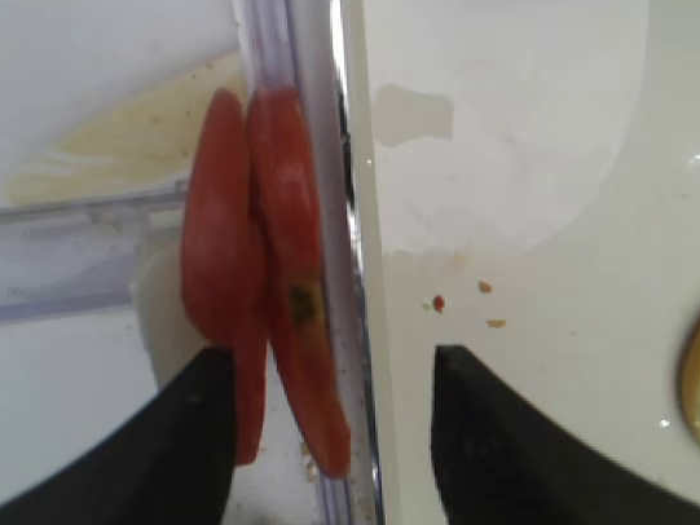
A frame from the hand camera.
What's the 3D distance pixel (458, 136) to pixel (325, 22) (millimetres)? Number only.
49
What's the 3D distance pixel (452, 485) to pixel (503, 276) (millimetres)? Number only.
104
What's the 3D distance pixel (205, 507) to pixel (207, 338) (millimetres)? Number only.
48
